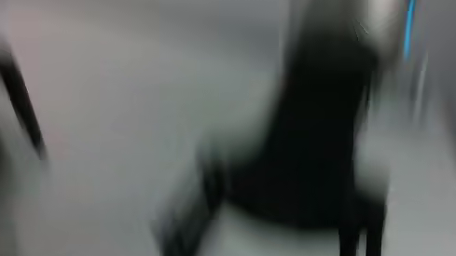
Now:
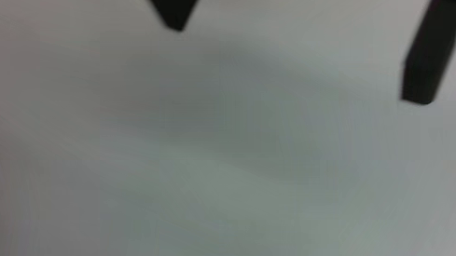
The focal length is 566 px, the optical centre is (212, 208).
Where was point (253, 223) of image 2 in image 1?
out of view
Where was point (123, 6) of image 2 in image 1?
[123, 245]
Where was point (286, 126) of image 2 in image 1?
out of view
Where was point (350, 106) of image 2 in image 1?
out of view
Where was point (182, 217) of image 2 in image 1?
out of view
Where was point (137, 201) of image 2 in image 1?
out of view
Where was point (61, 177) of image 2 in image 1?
out of view
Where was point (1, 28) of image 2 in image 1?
out of view
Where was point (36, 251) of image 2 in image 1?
out of view
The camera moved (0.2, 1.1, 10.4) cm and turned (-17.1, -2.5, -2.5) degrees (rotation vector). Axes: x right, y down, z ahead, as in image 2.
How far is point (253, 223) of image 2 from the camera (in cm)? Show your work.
Match in image 1: out of view, so can't triangulate
Depth ≈ 26.4 cm
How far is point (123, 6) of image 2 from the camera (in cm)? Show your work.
Match in image 1: (123, 245)
Lens distortion: small
Without the rotation = (123, 245) rotated by (17.1, 2.5, 2.5) degrees = (149, 70)
Shift in y = 70 - 6 = 64 px
Pixels from centre = 70 - 208 = -138 px
Depth = (focal length × move down - pixels from centre × move ahead) / shift = (566 × 1.1 - (-138) × 10.4) / 64 = (622.6 - (-1435.2)) / 64 = 2057.8 / 64 = 32.2 cm
